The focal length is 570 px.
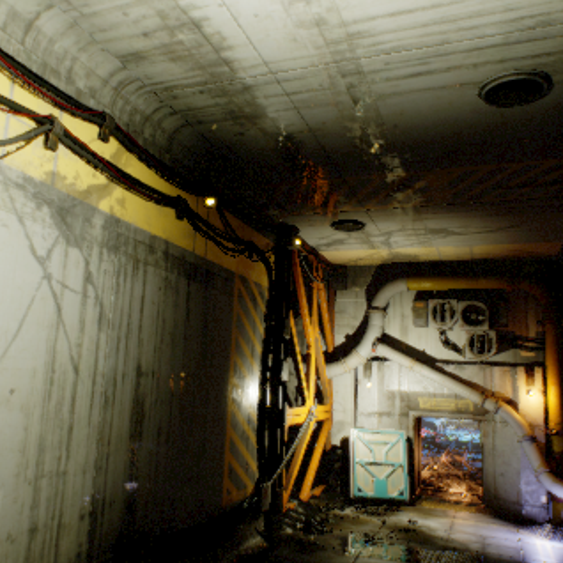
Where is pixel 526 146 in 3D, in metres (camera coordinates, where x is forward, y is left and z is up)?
(9.20, -3.86, 2.16)

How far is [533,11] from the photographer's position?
19.5ft

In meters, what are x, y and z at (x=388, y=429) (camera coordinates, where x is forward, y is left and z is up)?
(17.14, -3.14, -4.38)

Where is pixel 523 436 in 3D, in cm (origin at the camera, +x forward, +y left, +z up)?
(1569, -644, -414)

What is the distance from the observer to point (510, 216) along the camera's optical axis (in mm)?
12954

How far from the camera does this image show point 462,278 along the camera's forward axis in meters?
17.0

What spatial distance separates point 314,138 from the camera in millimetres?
9160

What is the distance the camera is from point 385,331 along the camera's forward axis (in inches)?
715

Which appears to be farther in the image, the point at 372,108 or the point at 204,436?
the point at 204,436

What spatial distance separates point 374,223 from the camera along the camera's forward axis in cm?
1391

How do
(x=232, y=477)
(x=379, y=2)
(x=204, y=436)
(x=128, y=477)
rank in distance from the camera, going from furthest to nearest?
(x=232, y=477) → (x=204, y=436) → (x=128, y=477) → (x=379, y=2)

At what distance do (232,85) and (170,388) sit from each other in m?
4.64

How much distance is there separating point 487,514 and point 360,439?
12.6 ft

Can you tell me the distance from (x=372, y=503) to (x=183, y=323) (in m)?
9.84

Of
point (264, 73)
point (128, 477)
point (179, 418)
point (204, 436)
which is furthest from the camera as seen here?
point (204, 436)

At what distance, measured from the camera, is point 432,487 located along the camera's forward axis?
18.9 m

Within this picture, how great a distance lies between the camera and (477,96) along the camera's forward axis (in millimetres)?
7692

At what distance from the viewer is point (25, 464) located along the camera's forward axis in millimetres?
5992

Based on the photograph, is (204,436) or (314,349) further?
(314,349)

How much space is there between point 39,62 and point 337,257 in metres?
12.5

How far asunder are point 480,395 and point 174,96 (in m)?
12.4

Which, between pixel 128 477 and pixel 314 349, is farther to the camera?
pixel 314 349

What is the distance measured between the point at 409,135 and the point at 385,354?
32.0ft
